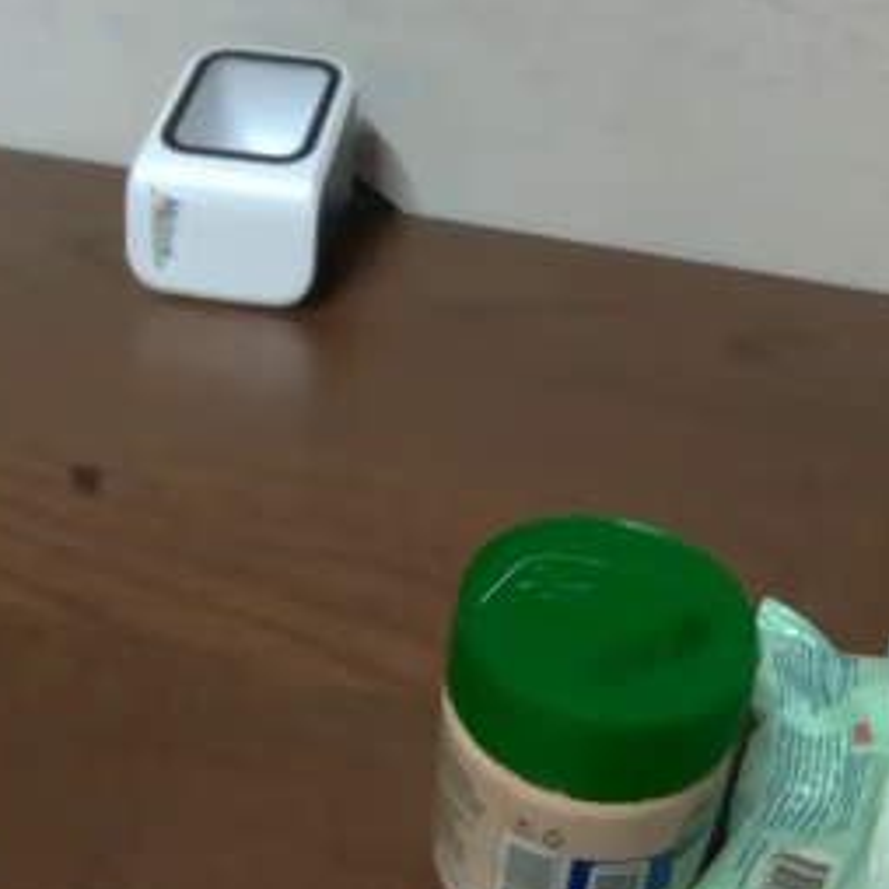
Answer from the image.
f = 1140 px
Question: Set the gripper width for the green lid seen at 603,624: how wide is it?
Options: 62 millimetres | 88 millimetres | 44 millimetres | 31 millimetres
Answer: 62 millimetres

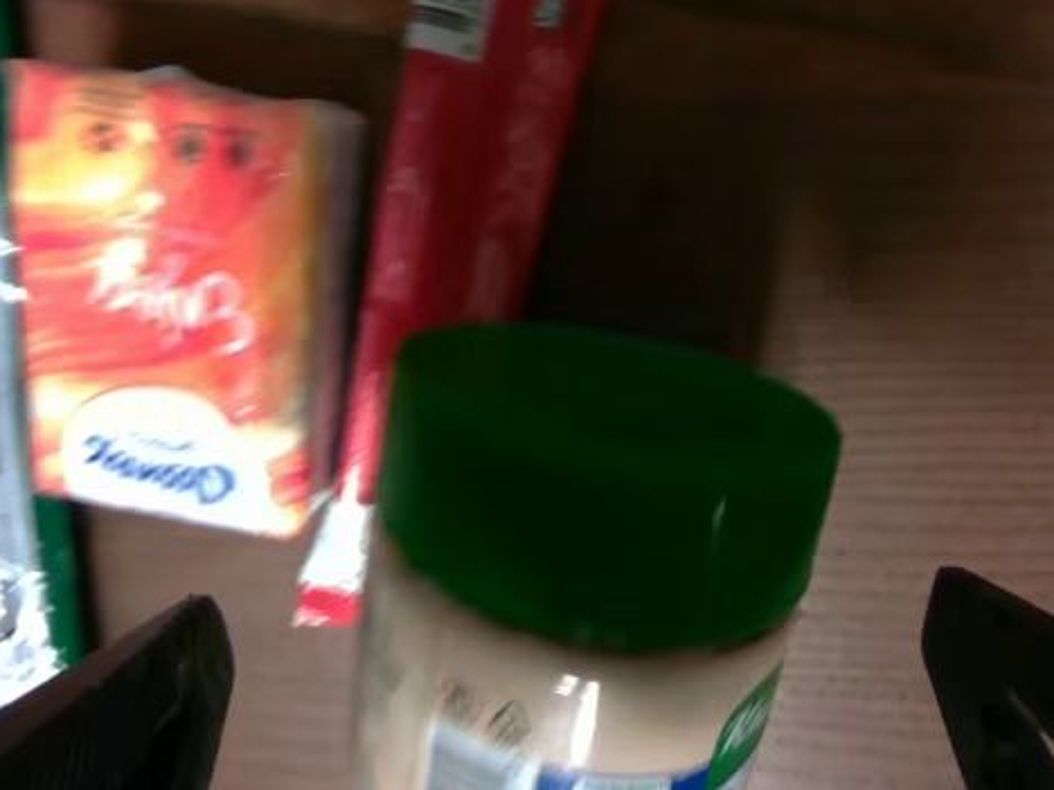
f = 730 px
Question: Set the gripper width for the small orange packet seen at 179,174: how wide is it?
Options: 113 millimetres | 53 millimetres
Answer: 53 millimetres

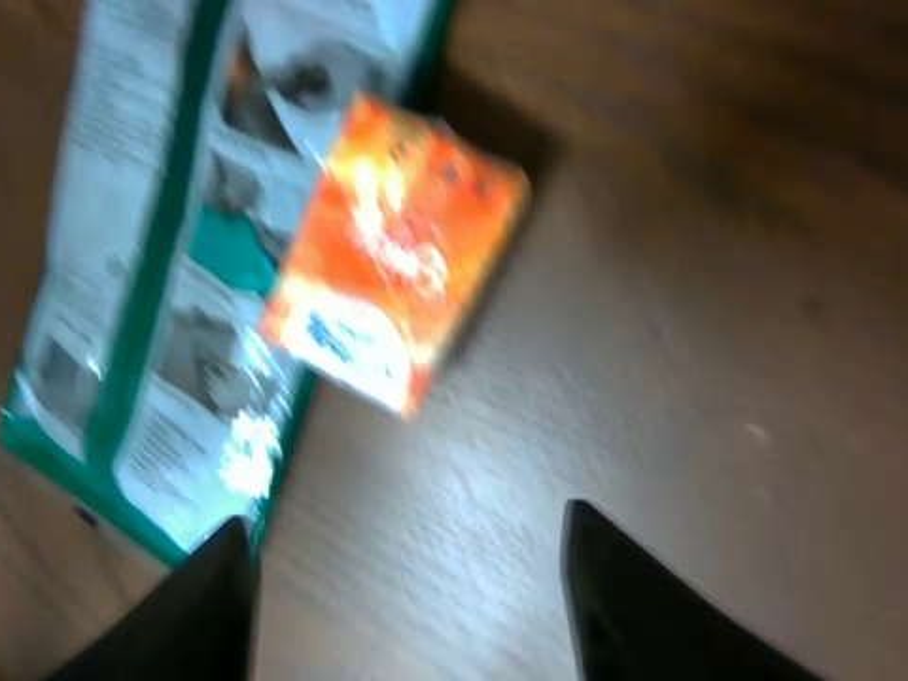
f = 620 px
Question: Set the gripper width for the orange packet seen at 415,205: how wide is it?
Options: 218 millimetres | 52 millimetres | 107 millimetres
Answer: 52 millimetres

